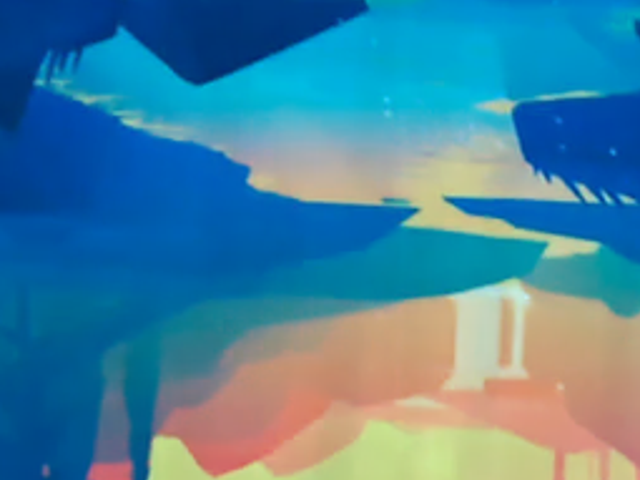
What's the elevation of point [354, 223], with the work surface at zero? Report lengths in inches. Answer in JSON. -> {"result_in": 0.0}
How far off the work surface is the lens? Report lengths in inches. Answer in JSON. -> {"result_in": 12.4}
